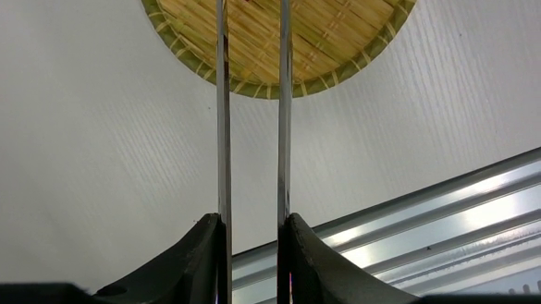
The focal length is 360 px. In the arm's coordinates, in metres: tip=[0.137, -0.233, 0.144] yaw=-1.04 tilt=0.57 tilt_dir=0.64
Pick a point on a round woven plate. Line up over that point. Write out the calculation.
Round woven plate: at (352, 0)
Going straight down, the gripper lands at: (266, 148)
Offset right in the image ≈ 0.055 m
Offset up in the image ≈ 0.100 m
Image right, in the arm's axes = (cos(yaw), sin(yaw)) = (cos(-1.04), sin(-1.04)) = (0.506, -0.862)
Image up, in the arm's axes = (-sin(yaw), cos(yaw)) = (0.862, 0.506)
Move = offset right × image right + offset up × image up = 0.055 × (0.506, -0.862) + 0.100 × (0.862, 0.506) = (0.114, 0.003) m
Target = tip + move = (0.137, -0.233) + (0.114, 0.003) = (0.251, -0.230) m
Distance to move = √(0.114² + 0.003²) = 0.114 m
Already lined up (within 0.02 m)? 0.114 ≥ 0.02, so no
